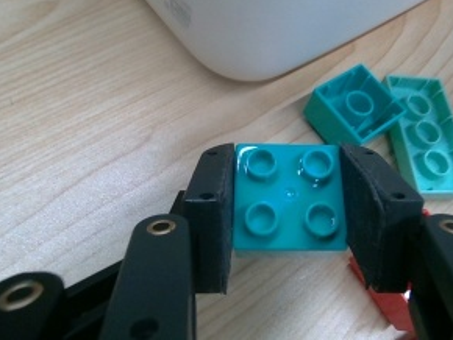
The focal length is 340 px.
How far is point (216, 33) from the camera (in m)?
0.134
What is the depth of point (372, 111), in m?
0.162
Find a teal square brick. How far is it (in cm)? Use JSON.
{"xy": [353, 109], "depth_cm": 15.9}
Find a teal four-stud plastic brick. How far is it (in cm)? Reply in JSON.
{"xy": [288, 219], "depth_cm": 9.6}
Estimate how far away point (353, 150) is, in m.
0.099
